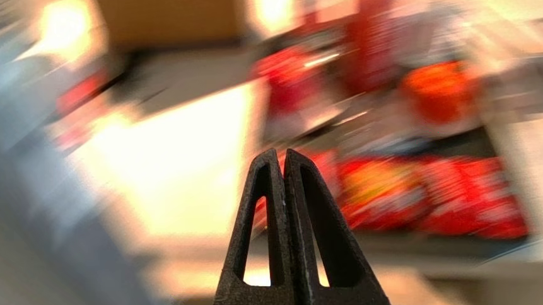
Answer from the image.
> how far apart pixel (140, 77) and pixel (363, 142)
a) 0.191 meters
b) 0.403 meters
c) 0.132 meters
d) 0.278 meters
b) 0.403 meters
> Estimate depth: pixel (338, 130).
a) 1.075 meters
b) 0.550 meters
c) 0.281 meters
b) 0.550 meters
> how about pixel (140, 77), is it farther than 2 meters from the camera
a) Yes
b) No
b) No
> How far is pixel (338, 130) from pixel (370, 237)?
a) 0.163 meters
b) 0.252 meters
a) 0.163 meters
> What's the depth of pixel (367, 97) in this frame?
a) 0.267 meters
b) 0.583 meters
c) 0.394 meters
b) 0.583 meters
> Which one is deeper in the image, pixel (370, 237) or pixel (363, 142)?
a) pixel (363, 142)
b) pixel (370, 237)
a) pixel (363, 142)
